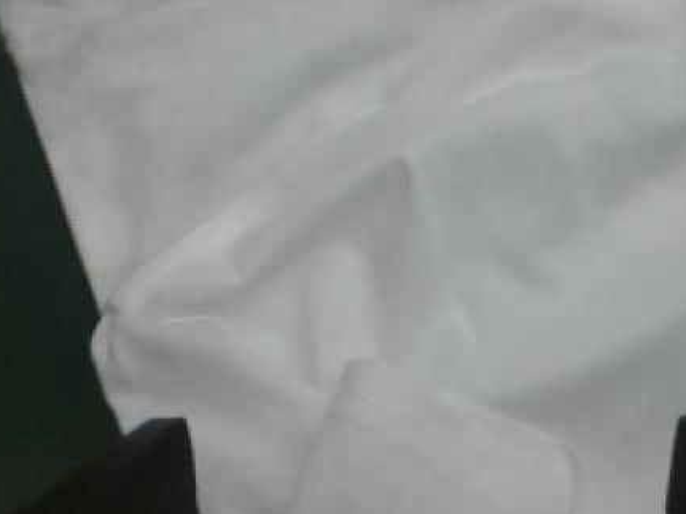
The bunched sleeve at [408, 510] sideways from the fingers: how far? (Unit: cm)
Approximately 0.7 cm left.
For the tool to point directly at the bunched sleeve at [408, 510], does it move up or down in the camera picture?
In the picture, down.
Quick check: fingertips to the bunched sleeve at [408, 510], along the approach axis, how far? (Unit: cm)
8.1 cm.
